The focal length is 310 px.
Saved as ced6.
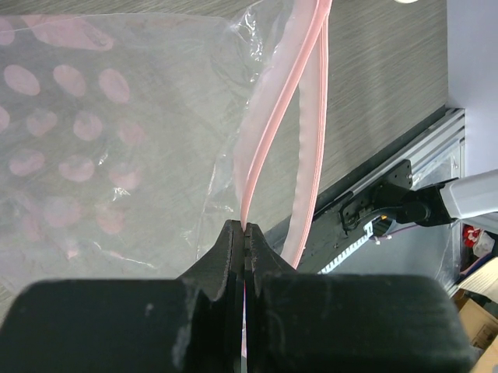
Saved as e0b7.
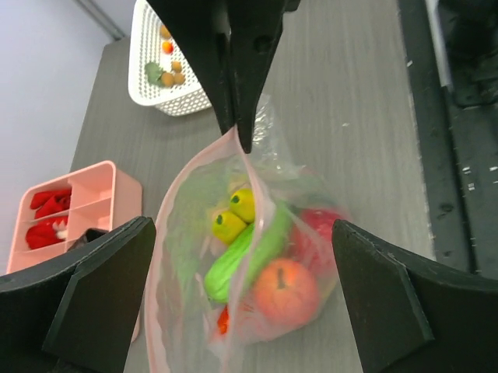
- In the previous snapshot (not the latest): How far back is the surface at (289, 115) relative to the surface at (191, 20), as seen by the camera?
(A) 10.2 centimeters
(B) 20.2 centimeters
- (A) 10.2 centimeters
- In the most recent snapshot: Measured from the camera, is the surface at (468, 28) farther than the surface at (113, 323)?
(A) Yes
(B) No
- (A) Yes
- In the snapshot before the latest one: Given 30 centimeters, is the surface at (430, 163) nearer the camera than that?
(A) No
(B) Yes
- (A) No
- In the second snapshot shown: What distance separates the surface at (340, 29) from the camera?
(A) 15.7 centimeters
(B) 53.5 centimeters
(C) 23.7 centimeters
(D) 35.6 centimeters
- (B) 53.5 centimeters
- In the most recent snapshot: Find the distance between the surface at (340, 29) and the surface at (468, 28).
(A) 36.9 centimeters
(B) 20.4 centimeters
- (B) 20.4 centimeters
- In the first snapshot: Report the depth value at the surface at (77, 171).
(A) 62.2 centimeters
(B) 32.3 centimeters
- (B) 32.3 centimeters
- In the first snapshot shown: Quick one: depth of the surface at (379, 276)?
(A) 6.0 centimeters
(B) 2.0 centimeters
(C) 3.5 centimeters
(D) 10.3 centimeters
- (C) 3.5 centimeters
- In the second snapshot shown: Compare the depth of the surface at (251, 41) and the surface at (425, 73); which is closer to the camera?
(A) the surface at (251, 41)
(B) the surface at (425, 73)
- (A) the surface at (251, 41)
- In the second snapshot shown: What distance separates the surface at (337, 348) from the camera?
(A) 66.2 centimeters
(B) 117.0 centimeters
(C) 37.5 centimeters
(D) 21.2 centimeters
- (C) 37.5 centimeters
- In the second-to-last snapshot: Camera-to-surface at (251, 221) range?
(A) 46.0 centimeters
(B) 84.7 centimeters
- (A) 46.0 centimeters
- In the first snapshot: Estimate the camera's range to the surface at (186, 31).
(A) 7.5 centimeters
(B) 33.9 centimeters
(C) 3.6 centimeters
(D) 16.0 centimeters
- (B) 33.9 centimeters
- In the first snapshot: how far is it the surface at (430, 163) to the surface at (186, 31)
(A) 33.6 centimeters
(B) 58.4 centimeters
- (B) 58.4 centimeters
